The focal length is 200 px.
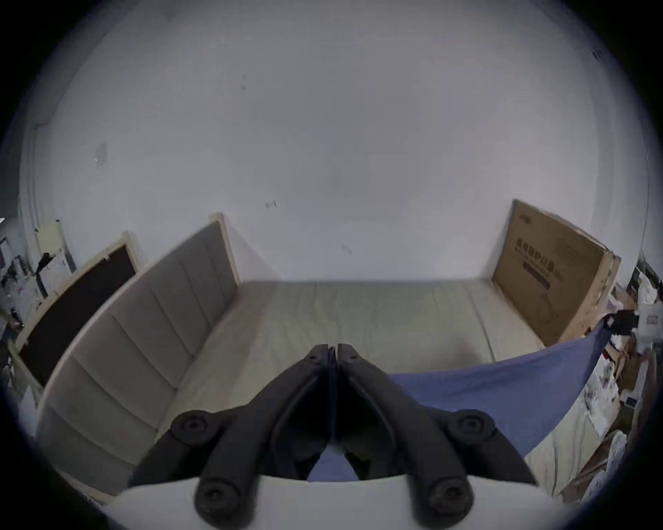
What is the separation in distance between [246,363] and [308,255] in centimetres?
55.4

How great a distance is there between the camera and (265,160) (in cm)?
71.7

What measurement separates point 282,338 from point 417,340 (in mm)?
499

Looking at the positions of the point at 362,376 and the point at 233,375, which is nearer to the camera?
the point at 362,376

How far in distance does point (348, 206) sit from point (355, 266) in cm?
30.1

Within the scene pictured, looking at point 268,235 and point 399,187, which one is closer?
point 399,187

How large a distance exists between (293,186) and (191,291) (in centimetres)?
58.0

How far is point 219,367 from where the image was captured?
0.551 m

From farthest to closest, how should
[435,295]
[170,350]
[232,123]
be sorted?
[435,295]
[232,123]
[170,350]

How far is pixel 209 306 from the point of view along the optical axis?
69.5cm

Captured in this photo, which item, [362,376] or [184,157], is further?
[184,157]

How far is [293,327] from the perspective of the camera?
0.730 metres

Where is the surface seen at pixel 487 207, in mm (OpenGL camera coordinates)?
(784, 297, -763)

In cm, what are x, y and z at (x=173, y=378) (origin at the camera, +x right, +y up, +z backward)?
(-51.9, -37.0, -43.6)

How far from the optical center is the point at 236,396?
466mm

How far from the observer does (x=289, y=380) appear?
0.242ft

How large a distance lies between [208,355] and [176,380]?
16.3cm

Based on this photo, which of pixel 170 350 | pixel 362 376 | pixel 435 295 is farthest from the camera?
pixel 435 295

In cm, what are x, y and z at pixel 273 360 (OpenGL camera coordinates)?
(-19.6, -31.8, -59.7)

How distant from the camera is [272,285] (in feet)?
3.239

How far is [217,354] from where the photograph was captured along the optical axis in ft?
1.965

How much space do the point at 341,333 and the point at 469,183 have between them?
87.9 centimetres

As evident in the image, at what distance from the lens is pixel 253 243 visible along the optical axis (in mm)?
909
